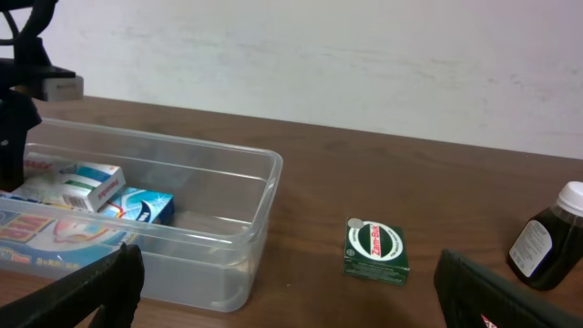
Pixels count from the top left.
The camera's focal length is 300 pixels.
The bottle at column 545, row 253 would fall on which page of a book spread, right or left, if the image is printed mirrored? left
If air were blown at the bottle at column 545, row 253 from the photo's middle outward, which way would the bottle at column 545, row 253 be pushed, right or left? right
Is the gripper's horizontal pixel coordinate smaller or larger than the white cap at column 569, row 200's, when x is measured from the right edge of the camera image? larger
